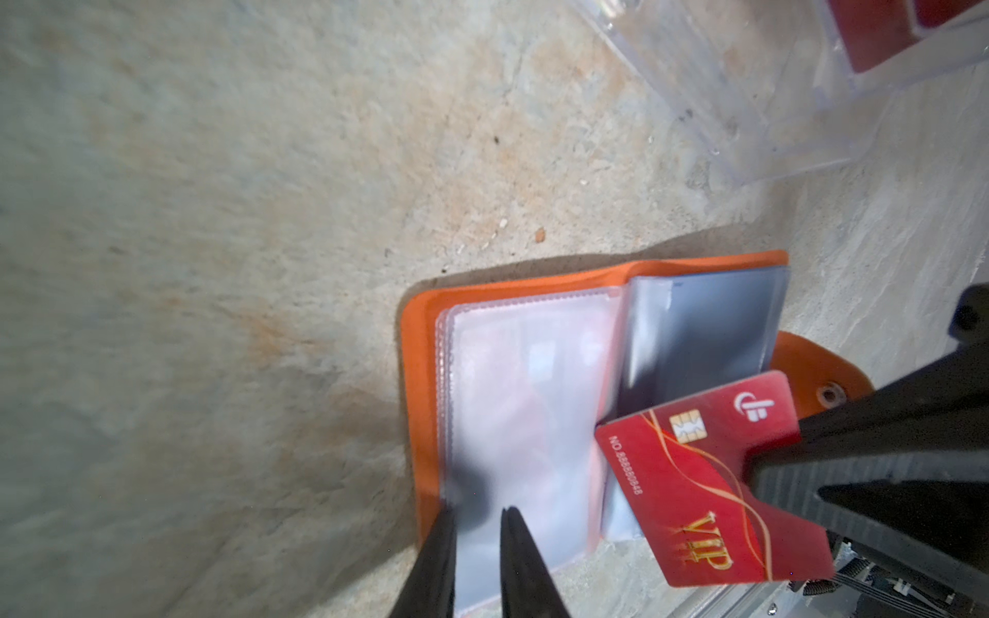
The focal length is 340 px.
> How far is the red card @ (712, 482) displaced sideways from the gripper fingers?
0.078 m to the right or so.
